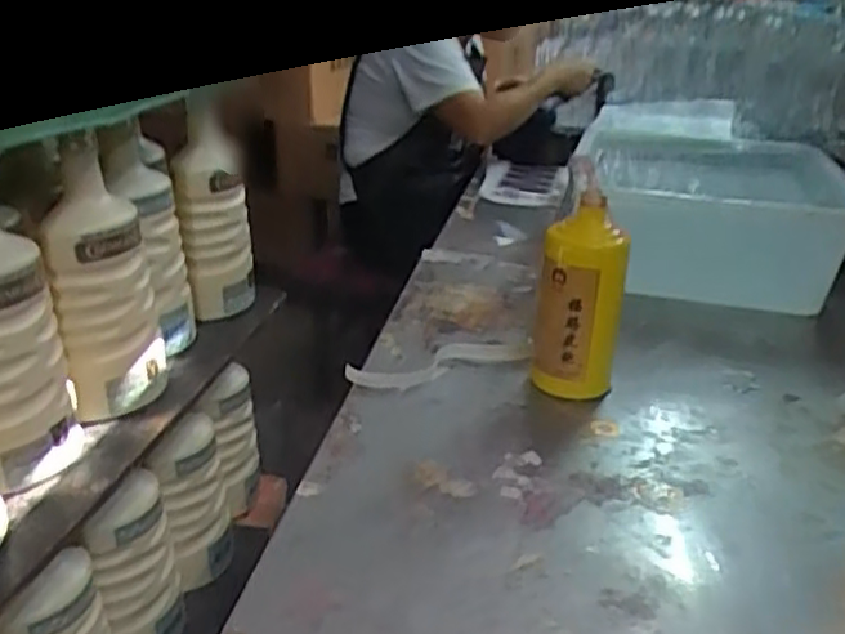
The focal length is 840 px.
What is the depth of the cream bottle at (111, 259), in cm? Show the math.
Edges: (67, 134), (126, 415)
Actual span ≈ 22.5 cm
Apparent span = √((126 − 67)² + (415 − 134)²) = 287 px
Depth = focal length × actual span / apparent span = 840 × 22.5 / 287 = 65.9 cm
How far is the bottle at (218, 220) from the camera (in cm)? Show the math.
Edges: (195, 90), (225, 319)
Actual span ≈ 22.2 cm
Apparent span = √((225 − 195)² + (319 − 90)²) = 231 px
Depth = focal length × actual span / apparent span = 840 × 22.2 / 231 = 80.7 cm
